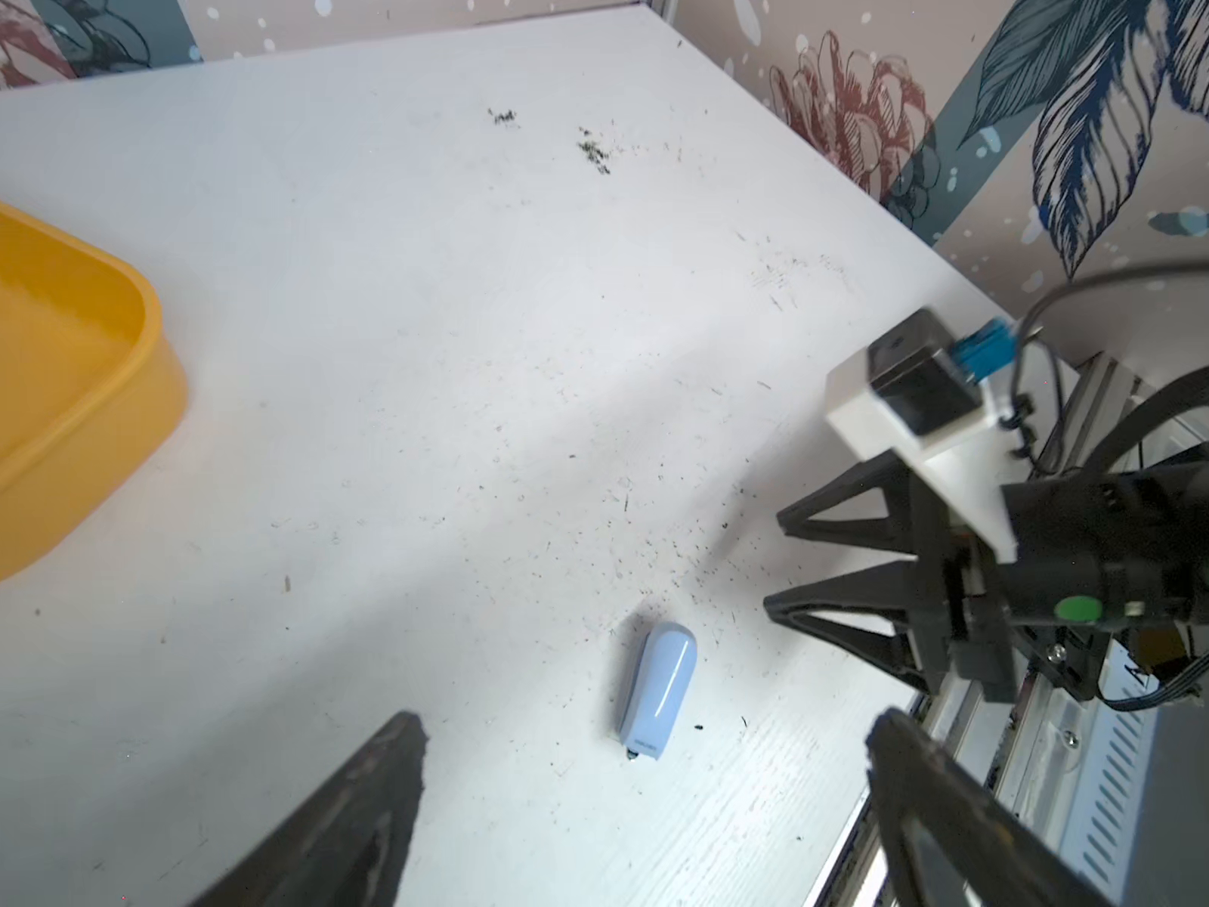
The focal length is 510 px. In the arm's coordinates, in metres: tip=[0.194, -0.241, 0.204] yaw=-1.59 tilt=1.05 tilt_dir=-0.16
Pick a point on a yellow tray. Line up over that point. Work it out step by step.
Yellow tray: pixel (51, 366)
Going straight down, the gripper lands at: (540, 773)
Offset right in the image ≈ -0.285 m
Offset up in the image ≈ 0.179 m
Image right, in the arm's axes = (cos(yaw), sin(yaw)) = (cos(-1.59), sin(-1.59)) = (-0.019, -1.000)
Image up, in the arm's axes = (-sin(yaw), cos(yaw)) = (1.000, -0.019)
Move = offset right · image right + offset up · image up = -0.285 · (-0.019, -1.000) + 0.179 · (1.000, -0.019) = (0.184, 0.282) m
New position = tip + move = (0.194, -0.241) + (0.184, 0.282) = (0.378, 0.041) m
Distance to move = √(0.184² + 0.282²) = 0.337 m
Already lined up (within 0.02 m)? 0.337 ≥ 0.02, so no
